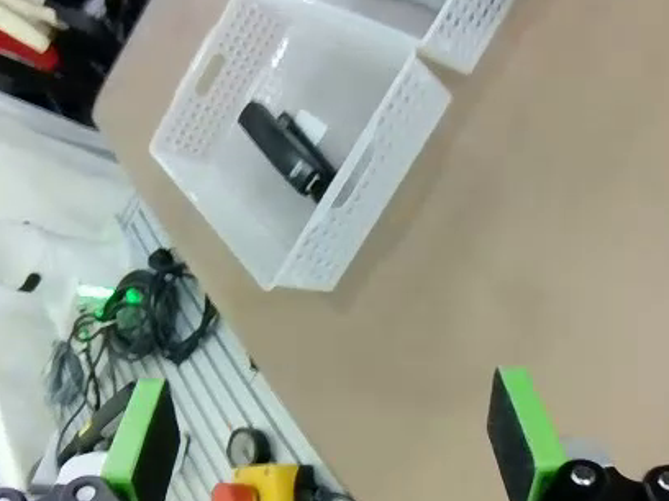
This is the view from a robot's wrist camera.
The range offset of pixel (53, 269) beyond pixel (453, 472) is 51.4 centimeters.
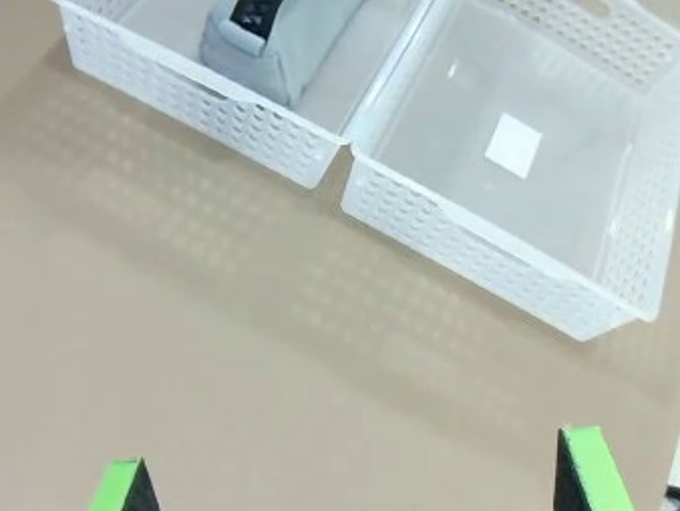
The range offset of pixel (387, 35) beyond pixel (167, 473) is 18.3 centimeters.
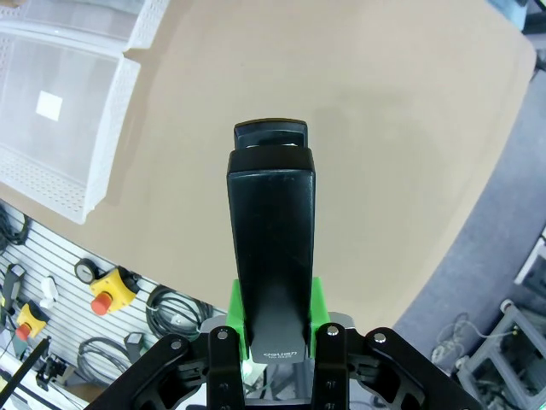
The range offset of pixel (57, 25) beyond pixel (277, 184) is 21.6 centimeters.
